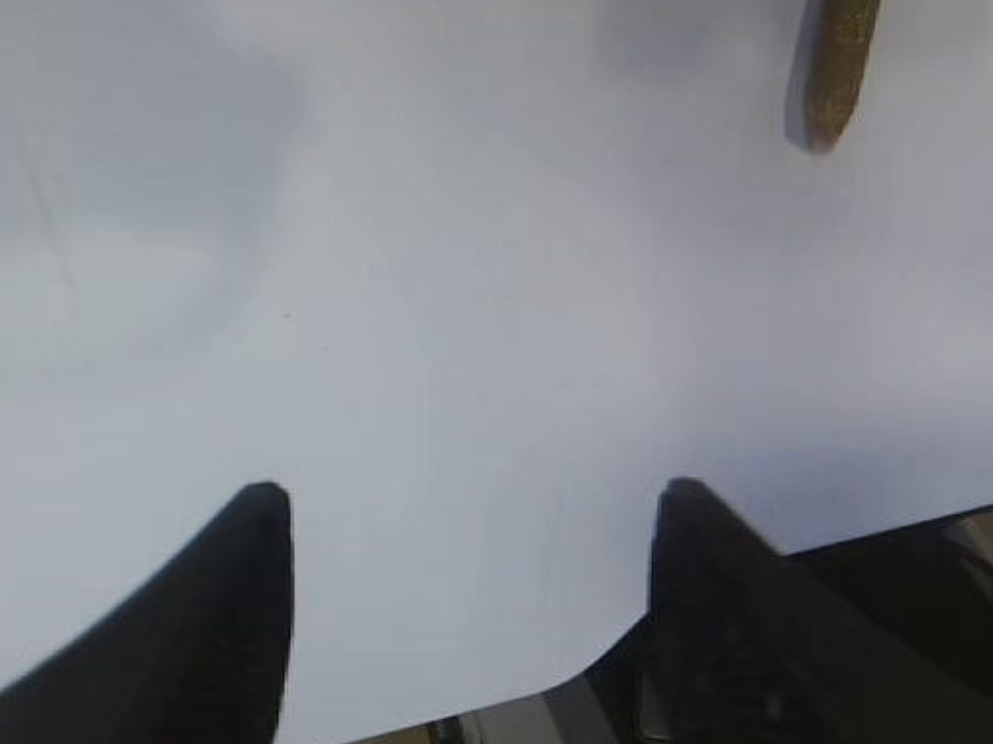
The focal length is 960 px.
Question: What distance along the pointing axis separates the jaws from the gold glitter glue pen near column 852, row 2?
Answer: 17.6cm

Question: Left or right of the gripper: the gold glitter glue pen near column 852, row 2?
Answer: right

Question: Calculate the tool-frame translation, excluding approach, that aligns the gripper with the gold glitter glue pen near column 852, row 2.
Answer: right: 10.5cm, then up: 5.2cm

